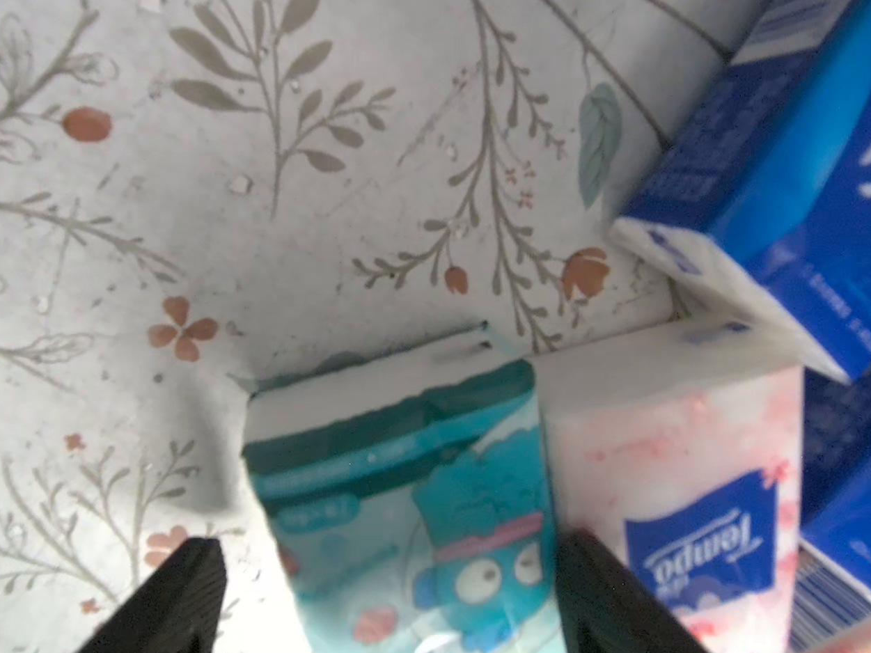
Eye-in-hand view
To help a person at the camera spot the pink packet near [669, 456], should I tell them it's right or left of the teal packet near [402, 478]?
right
A puck slides from the pink packet near [669, 456] horizontally toward the right border of the image. Will it go over the image's central vertical line?
no
